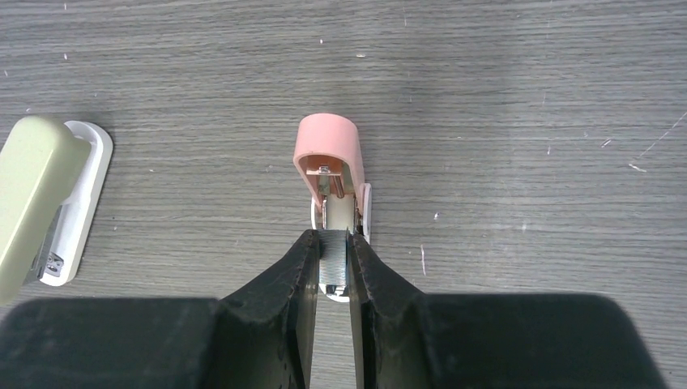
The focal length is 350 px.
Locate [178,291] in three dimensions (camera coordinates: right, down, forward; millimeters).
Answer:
(-99, 57, 214)

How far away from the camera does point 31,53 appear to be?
0.20 meters

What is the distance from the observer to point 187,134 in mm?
198

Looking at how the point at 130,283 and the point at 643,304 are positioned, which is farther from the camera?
the point at 130,283

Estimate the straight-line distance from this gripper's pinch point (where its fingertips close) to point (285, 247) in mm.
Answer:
58

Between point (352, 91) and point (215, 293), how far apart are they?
14.2 centimetres

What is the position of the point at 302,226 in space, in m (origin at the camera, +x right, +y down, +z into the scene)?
(-0.021, 0.015, 0.196)

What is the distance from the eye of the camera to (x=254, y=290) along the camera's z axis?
84mm

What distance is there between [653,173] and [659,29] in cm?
6.5

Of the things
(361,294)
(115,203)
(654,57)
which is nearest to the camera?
(361,294)

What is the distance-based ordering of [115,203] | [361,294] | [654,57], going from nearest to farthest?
1. [361,294]
2. [654,57]
3. [115,203]

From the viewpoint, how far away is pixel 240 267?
0.674 feet

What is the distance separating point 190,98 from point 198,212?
0.213 ft

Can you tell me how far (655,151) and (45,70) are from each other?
13.04 inches

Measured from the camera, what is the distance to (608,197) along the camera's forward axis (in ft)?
0.56

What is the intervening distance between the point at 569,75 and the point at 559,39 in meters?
0.02

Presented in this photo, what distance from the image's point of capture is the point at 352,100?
0.595ft

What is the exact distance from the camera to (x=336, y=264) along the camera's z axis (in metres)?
0.15

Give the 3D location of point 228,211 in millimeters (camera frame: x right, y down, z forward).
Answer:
(-64, 7, 201)

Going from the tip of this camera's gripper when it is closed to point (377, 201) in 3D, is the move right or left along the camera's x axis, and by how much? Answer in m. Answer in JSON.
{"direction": "right", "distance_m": 0.024}

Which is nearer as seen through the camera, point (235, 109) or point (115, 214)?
point (235, 109)

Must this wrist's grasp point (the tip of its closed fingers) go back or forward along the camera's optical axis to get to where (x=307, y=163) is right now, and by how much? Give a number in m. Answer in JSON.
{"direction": "back", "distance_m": 0.024}

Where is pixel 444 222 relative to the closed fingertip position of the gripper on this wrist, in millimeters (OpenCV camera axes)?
(58, -6, 34)

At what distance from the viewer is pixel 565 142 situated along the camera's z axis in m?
0.17

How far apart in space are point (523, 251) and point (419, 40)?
0.12 metres

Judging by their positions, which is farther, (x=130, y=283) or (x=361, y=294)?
(x=130, y=283)

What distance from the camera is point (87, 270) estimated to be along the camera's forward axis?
22.2 centimetres
